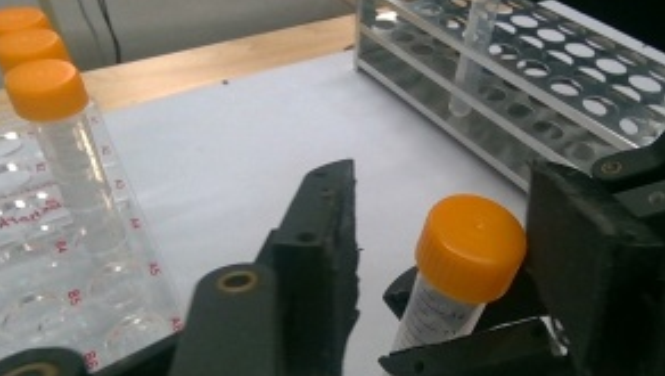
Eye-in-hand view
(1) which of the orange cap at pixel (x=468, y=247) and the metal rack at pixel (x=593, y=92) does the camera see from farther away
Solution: The metal rack.
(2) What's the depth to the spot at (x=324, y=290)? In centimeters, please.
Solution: About 7.7 cm.
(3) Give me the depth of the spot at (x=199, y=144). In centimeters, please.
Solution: About 33.8 cm.
